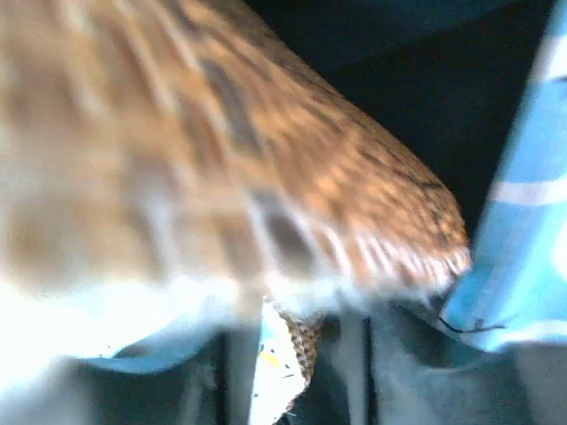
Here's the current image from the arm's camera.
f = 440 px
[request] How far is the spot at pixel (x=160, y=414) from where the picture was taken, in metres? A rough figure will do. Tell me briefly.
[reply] Looks like 0.05 meters.
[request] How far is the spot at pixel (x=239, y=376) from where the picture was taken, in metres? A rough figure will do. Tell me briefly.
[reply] Looks like 0.11 meters.
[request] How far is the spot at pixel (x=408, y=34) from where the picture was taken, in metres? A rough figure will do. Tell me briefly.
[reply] Looks like 0.12 meters.
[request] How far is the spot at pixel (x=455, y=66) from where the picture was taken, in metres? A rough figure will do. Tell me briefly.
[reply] Looks like 0.12 meters.
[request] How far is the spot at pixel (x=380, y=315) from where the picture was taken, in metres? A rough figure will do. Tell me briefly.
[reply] Looks like 0.09 meters.
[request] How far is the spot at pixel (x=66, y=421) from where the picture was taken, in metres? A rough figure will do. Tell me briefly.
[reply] Looks like 0.04 meters.
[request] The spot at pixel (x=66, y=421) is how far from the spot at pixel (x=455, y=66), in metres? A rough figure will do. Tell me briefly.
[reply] Around 0.12 meters.
